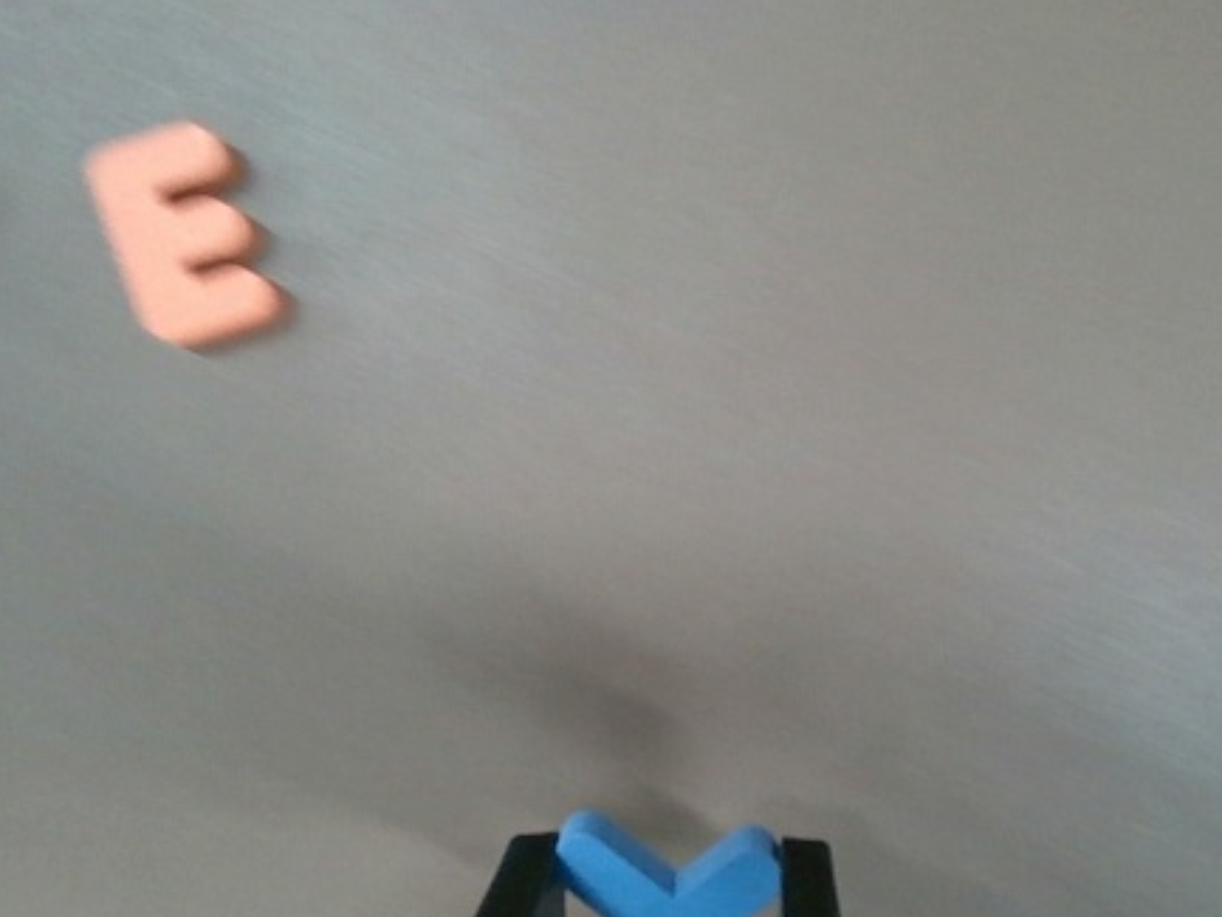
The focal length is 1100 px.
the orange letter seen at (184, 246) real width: 0.02 m
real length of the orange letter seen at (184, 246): 0.03 m
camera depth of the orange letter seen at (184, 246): 0.17 m
